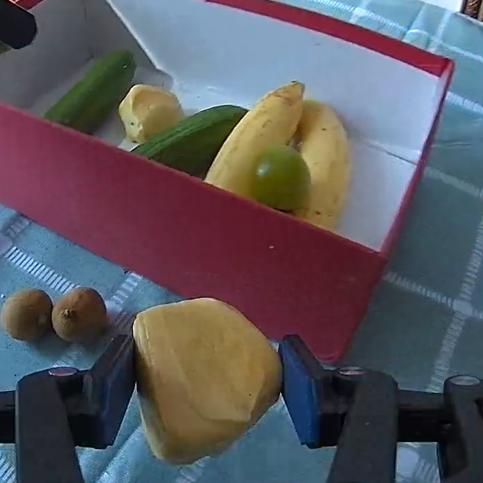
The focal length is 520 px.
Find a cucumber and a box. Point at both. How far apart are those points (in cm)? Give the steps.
Cucumber: at (98, 93), depth ≈ 36.9 cm
Box: at (217, 47), depth ≈ 38.1 cm
Difference in the image plane ≈ 9.6 cm
Depth difference = 38.1 − 36.9 = 1.2 cm
Total distance = √(difference in the image plane² + depth difference²) = √(9.6² + 1.2²) = 9.7 cm
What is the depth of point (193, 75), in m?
0.413
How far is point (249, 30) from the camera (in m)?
0.356
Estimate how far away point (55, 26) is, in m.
0.395
